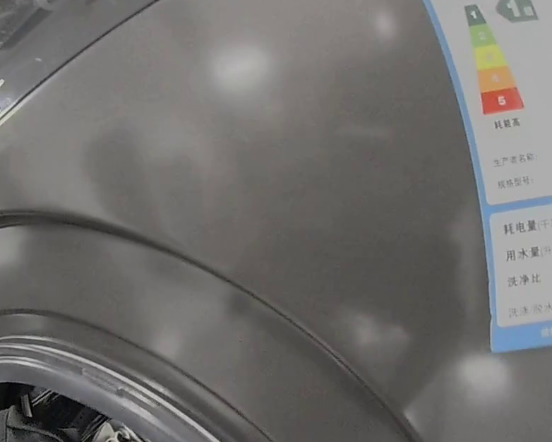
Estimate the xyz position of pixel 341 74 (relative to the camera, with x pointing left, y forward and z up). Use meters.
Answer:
(-0.017, 0.093, 0.036)

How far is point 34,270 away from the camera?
0.134m

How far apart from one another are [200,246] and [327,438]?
7.9cm

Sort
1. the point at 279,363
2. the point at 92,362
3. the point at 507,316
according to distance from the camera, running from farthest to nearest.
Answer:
the point at 92,362, the point at 279,363, the point at 507,316

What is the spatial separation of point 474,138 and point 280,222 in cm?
5.2

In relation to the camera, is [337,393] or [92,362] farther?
[92,362]

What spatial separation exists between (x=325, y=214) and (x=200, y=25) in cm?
6.0

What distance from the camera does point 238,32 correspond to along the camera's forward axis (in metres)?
0.096

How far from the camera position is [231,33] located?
0.097 m

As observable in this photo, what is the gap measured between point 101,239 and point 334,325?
83 millimetres

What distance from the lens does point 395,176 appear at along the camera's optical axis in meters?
0.094

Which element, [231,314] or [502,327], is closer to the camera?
[502,327]

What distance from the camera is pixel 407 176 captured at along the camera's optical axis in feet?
0.307

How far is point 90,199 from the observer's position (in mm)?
115

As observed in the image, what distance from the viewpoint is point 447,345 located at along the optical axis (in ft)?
0.315

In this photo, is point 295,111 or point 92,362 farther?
point 92,362

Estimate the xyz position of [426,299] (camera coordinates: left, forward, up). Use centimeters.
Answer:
(-4.0, 9.6, -1.8)

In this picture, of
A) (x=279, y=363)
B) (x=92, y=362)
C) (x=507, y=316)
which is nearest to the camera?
(x=507, y=316)

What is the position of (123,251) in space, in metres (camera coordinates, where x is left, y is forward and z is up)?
(0.051, 0.119, -0.009)

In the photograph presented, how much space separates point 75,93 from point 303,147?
0.074 meters

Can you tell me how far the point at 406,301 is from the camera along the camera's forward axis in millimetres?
98

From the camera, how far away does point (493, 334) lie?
93 millimetres

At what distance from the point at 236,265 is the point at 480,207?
0.066 meters
